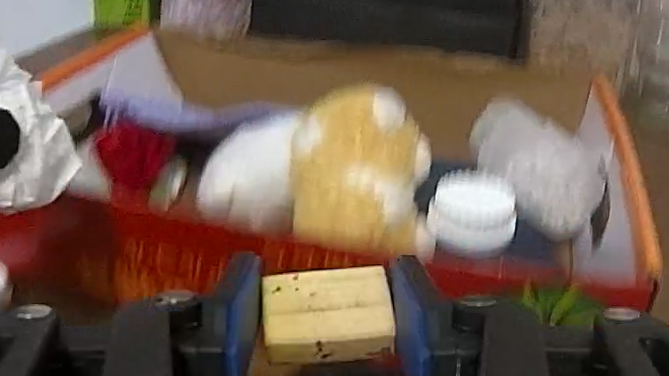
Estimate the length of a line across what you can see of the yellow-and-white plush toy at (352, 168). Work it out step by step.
True size ≈ 6.6 cm
Edge pixels: (291, 167), (427, 170)
Apparent size = √((427 - 291)² + (170 - 167)²) = 136 px
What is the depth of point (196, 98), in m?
0.49
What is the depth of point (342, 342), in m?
0.12
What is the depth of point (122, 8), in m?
0.73
